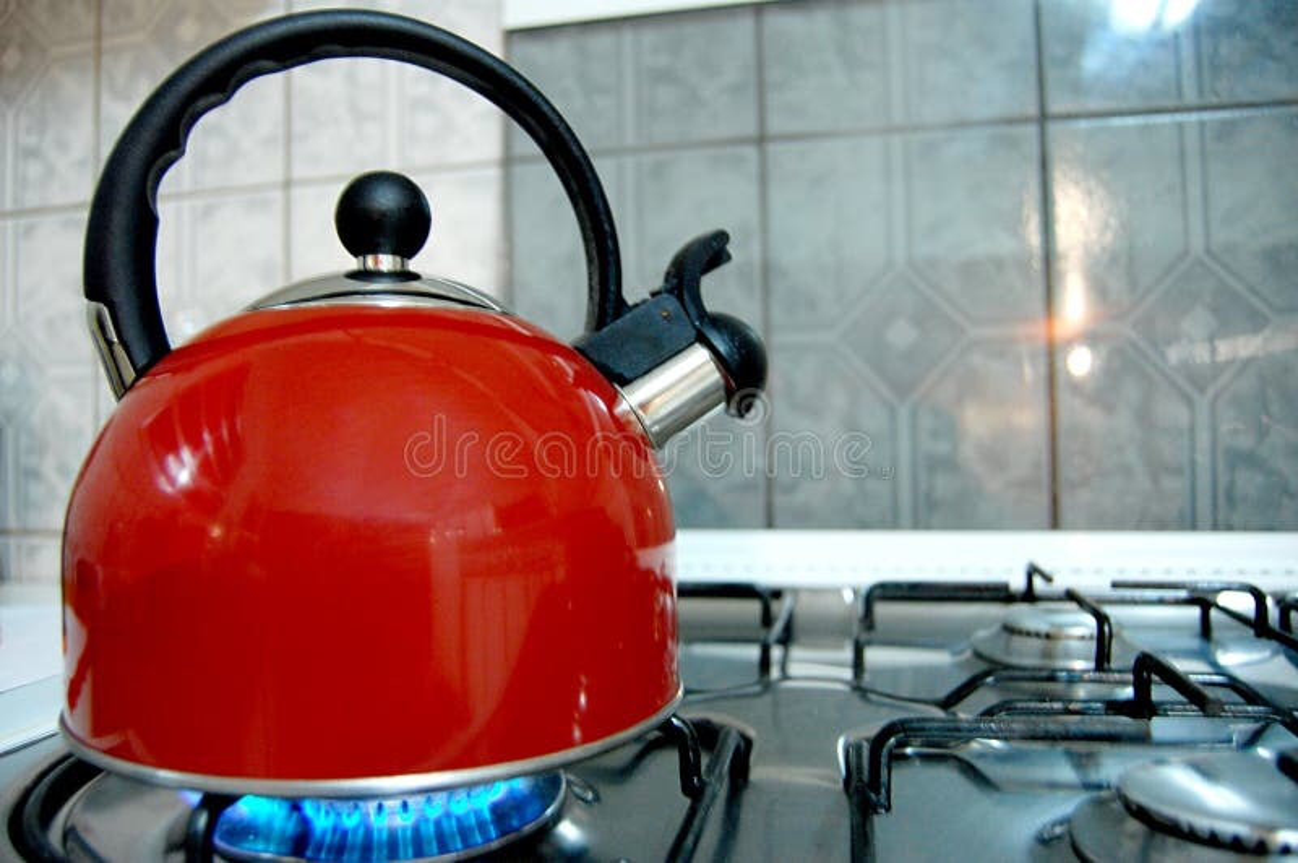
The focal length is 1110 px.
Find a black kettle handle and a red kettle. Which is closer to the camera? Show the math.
Black kettle handle: at (279, 54), depth ≈ 38.1 cm
Red kettle: at (373, 485), depth ≈ 31.5 cm
Compare the depths: 31.5 < 38.1
Closer: red kettle
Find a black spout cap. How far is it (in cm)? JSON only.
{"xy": [682, 330], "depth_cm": 40.6}
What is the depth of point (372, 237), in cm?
38.6
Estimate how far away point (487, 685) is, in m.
0.315
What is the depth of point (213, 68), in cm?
36.9
